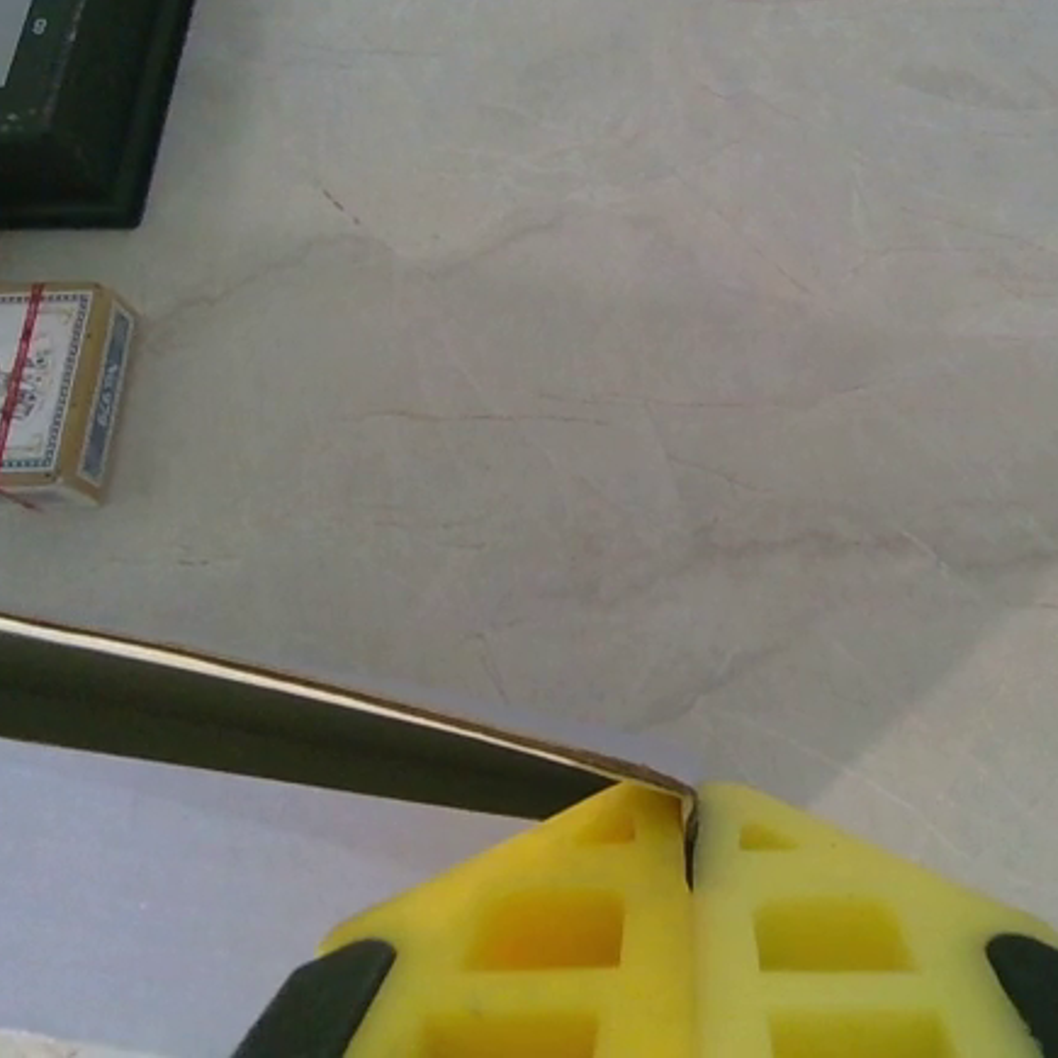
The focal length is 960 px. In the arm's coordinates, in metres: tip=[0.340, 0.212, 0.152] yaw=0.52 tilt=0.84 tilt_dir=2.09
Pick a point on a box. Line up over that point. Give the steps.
Box: at (15, 375)
Where the gripper would land: (693, 850)
Error right in the image ≈ -0.177 m
Error up in the image ≈ 0.119 m
Image right, in the arm's axes = (cos(yaw), sin(yaw)) = (cos(0.52), sin(0.52)) = (0.868, 0.497)
Image up, in the arm's axes = (-sin(yaw), cos(yaw)) = (-0.497, 0.868)
Move = error right × image right + error up × image up = -0.177 × (0.868, 0.497) + 0.119 × (-0.497, 0.868) = (-0.213, 0.015) m
Goal = tip + move = (0.340, 0.212) + (-0.213, 0.015) = (0.127, 0.227) m
Length of the move = √((-0.213)² + 0.015²) = 0.214 m
Lined up to begin with (within 0.02 m)? 0.214 ≥ 0.02, so no
